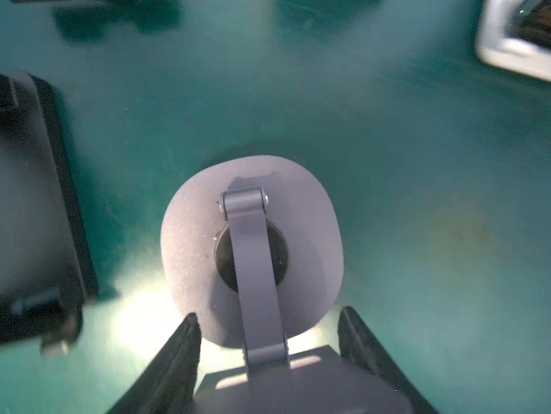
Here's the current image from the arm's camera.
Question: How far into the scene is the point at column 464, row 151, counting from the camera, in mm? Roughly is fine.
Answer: 139 millimetres

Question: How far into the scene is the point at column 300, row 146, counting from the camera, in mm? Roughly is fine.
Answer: 128 millimetres

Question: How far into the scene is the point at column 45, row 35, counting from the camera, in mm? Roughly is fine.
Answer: 111 millimetres

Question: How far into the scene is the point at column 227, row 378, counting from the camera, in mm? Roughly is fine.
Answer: 79 millimetres

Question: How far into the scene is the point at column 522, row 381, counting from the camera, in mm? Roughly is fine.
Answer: 147 millimetres

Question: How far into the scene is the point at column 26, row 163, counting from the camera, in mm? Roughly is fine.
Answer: 108 millimetres

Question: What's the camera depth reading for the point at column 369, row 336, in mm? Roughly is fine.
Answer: 80 millimetres

